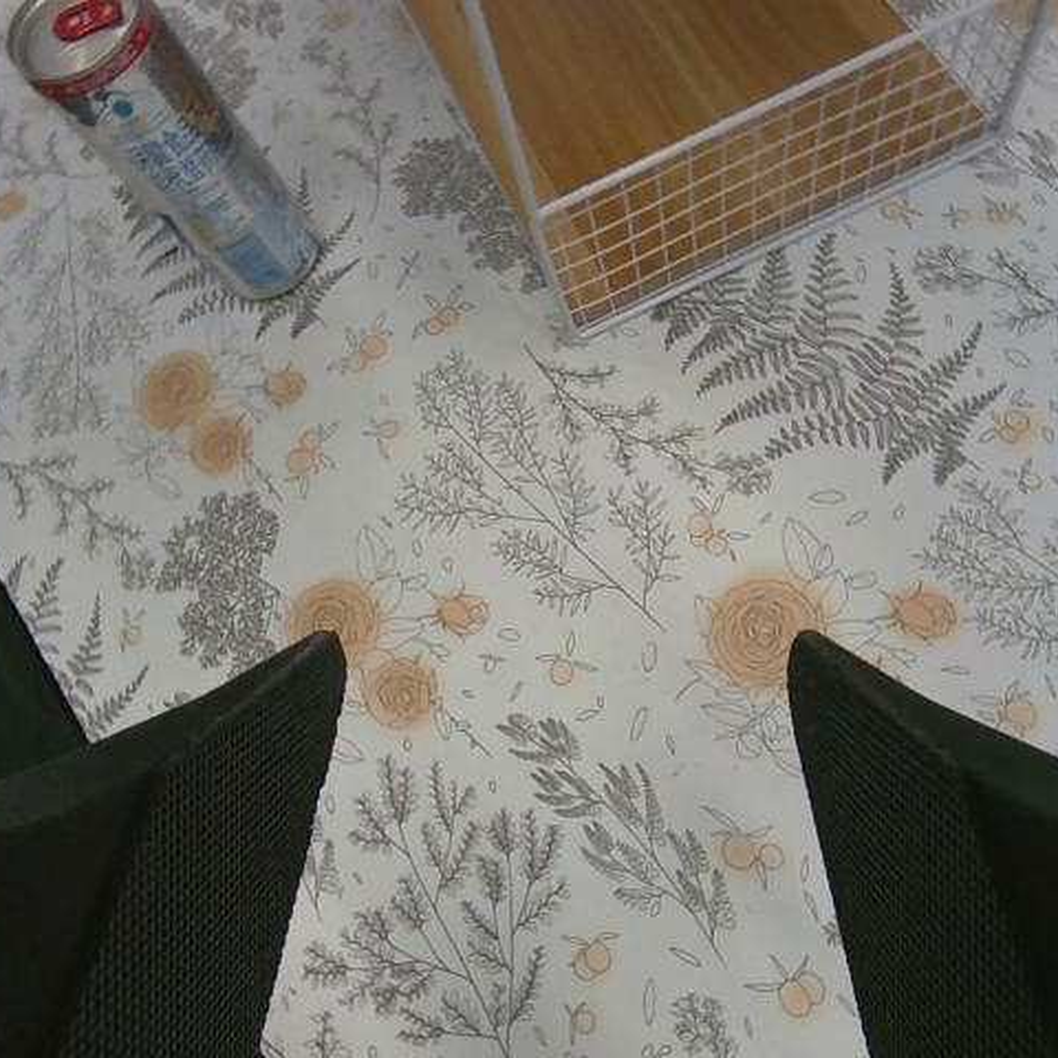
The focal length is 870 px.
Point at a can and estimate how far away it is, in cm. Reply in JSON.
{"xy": [109, 60], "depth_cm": 28.7}
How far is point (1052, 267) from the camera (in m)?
0.34
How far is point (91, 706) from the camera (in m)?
0.36
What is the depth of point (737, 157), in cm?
36.9
